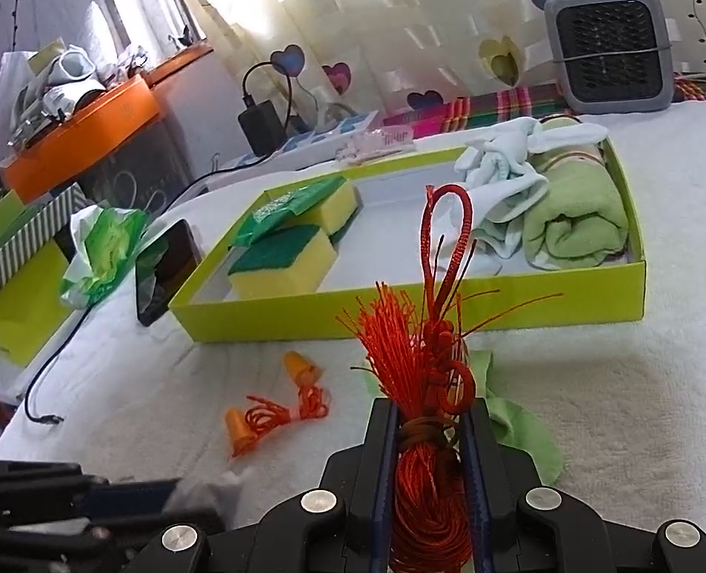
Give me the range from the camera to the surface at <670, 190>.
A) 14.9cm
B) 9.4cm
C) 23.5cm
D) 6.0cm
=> C)
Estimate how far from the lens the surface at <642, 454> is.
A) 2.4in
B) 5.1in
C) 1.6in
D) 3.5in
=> B)
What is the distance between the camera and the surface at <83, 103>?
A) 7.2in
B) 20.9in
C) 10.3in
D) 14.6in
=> B)
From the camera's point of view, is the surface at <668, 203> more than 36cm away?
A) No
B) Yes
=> A)
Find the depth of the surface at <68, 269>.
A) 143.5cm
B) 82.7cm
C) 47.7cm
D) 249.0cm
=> C)
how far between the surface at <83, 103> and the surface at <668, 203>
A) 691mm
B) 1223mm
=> A)
